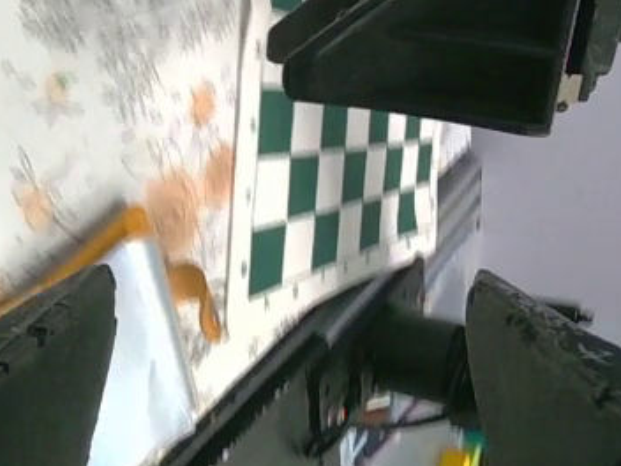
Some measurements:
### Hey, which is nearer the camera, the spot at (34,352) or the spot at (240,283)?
The spot at (34,352)

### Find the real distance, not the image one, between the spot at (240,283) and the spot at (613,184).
0.513m

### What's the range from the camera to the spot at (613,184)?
0.770m

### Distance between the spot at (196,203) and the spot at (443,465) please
0.588m

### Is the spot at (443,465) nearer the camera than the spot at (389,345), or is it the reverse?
The spot at (389,345)

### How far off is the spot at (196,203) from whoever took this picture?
0.348m

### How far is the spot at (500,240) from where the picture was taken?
0.851m

